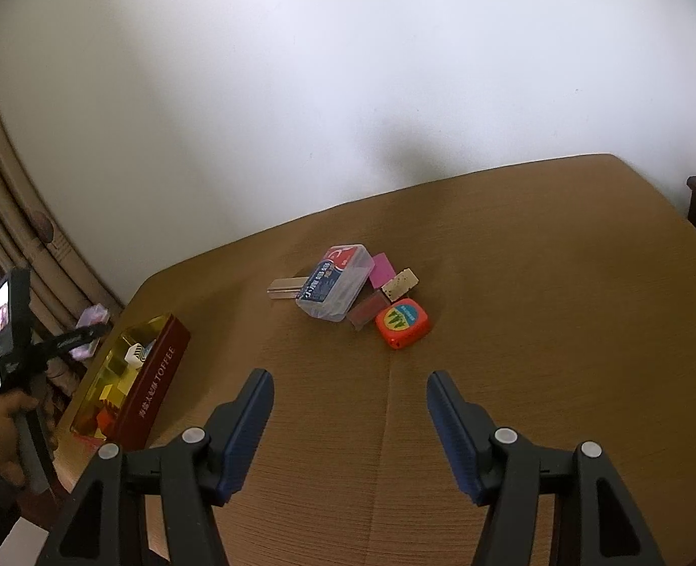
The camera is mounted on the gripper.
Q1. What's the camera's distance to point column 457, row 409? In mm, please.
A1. About 84 mm

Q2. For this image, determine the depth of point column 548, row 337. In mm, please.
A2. About 231 mm

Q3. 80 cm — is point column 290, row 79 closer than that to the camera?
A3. Yep

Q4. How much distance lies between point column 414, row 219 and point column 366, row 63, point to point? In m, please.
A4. About 0.274 m

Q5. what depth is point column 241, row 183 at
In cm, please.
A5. About 59.2 cm

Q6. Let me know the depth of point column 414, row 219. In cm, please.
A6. About 45.6 cm

